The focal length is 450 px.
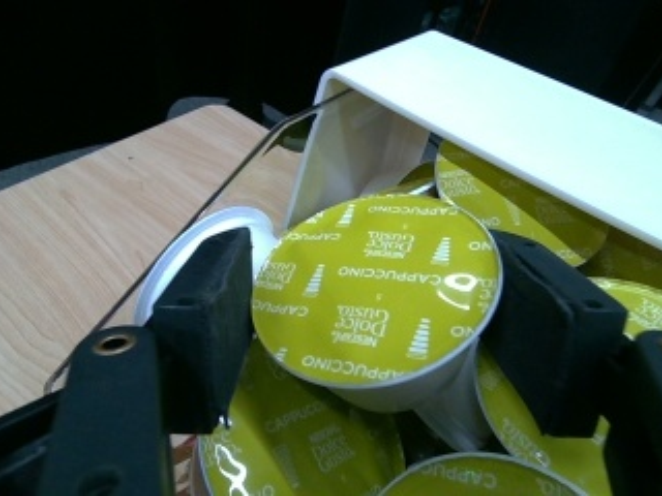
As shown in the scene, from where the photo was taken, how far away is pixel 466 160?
127 millimetres

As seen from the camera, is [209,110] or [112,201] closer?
[112,201]

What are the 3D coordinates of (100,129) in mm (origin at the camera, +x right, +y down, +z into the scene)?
(-739, -381, 1426)

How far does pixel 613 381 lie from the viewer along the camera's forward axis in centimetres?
7.1

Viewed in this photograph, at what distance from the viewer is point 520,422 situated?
80 millimetres

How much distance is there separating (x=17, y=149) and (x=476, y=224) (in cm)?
155.6

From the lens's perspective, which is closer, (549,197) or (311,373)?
(311,373)

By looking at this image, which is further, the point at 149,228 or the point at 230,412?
the point at 149,228

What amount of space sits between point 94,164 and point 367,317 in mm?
465

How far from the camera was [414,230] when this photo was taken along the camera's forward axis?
0.101 m

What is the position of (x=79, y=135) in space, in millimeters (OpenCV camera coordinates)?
(-789, -354, 1395)

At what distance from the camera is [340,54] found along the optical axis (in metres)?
1.258

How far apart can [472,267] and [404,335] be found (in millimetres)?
21

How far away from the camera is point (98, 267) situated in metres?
0.375

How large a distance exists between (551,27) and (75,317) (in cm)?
153.7

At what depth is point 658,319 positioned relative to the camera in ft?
0.324

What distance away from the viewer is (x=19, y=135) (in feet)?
4.183

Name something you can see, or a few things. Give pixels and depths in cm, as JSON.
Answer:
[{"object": "white box", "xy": [532, 133], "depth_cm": 12.6}, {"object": "coffee capsule", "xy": [377, 280], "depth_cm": 9.4}]
